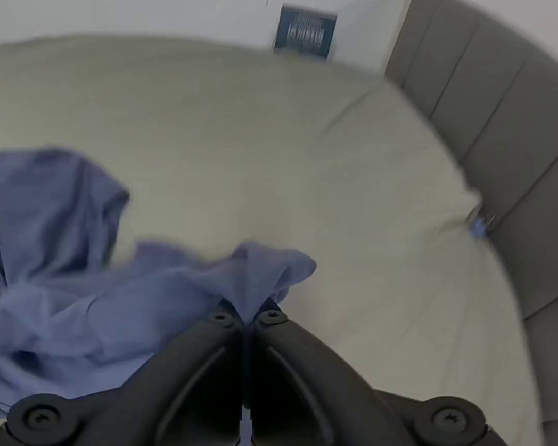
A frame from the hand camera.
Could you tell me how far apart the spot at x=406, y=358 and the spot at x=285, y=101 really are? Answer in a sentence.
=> Measured in 3D, the distance from the spot at x=406, y=358 to the spot at x=285, y=101 is 48.3 centimetres.
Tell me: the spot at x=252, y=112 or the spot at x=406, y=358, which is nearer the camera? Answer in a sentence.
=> Weighing the spot at x=252, y=112 against the spot at x=406, y=358 for camera distance, the nearer is the spot at x=406, y=358.
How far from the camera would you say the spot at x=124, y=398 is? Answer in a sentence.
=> Judging by eye, the spot at x=124, y=398 is 5.5 centimetres from the camera.
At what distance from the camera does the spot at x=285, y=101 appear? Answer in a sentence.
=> From the lens, the spot at x=285, y=101 is about 54.3 centimetres away.
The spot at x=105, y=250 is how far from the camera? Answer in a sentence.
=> Relative to the camera, the spot at x=105, y=250 sits at a depth of 28.8 centimetres.
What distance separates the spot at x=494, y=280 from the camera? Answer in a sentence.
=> The image puts the spot at x=494, y=280 at a depth of 35.2 centimetres.
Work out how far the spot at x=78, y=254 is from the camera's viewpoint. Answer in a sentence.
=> Relative to the camera, the spot at x=78, y=254 sits at a depth of 26.1 centimetres.
